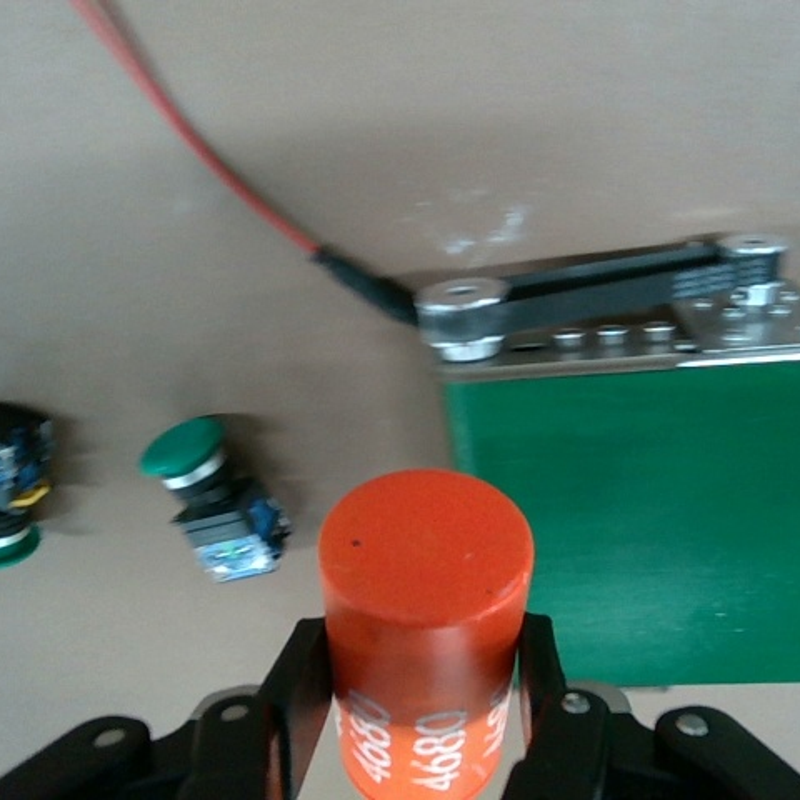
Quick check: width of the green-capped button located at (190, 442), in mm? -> 39 mm.
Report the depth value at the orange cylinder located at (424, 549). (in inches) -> 5.1 in.
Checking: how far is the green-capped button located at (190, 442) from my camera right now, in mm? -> 294 mm.
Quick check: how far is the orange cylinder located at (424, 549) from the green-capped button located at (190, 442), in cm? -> 20.3 cm.
